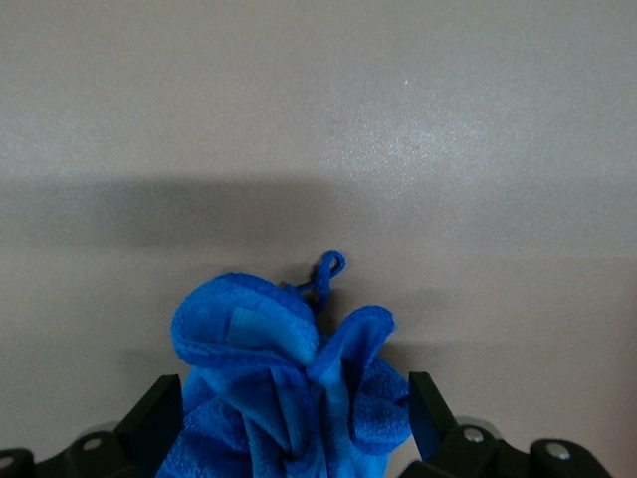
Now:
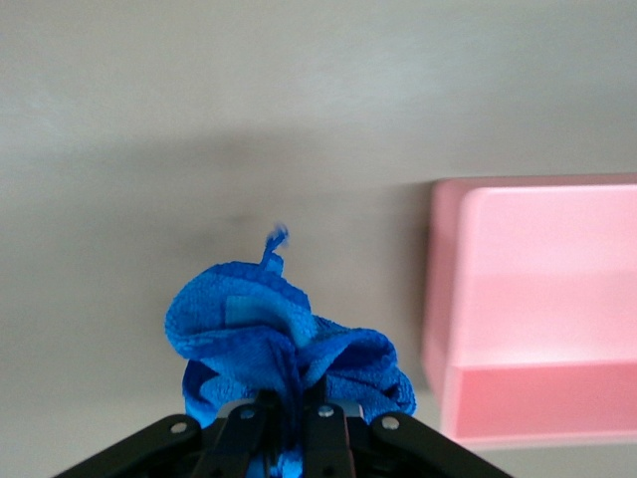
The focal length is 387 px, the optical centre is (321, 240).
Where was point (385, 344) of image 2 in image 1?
moved
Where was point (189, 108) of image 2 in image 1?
[253, 32]
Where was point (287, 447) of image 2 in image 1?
moved
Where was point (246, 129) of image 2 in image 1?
[372, 97]
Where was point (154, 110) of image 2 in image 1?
[173, 28]
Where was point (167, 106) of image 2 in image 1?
[204, 22]
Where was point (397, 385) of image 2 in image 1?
moved
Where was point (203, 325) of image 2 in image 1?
moved
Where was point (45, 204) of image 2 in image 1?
out of view
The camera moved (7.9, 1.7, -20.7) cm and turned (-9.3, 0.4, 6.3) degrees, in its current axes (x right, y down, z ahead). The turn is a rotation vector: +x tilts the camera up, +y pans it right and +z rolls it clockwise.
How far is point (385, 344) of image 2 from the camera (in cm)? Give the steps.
Match in image 1: it moved, so can't triangulate
Estimated depth ≈ 16.9 cm
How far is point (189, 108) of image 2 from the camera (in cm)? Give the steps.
Match in image 1: (253, 32)
Lens distortion: small
Without the rotation = (253, 32) rotated by (9.3, -0.4, -6.3) degrees = (214, -47)
Shift in y = -47 - 108 = -155 px
Pixels from centre = -47 - 240 = -287 px
Depth = (focal length · move down - pixels from centre · move ahead) / shift = (387 · 1.7 - (-287) · (-20.7)) / (-155) = (657.9 - 5940.9) / (-155) = -5283 / (-155) = 34.1 cm
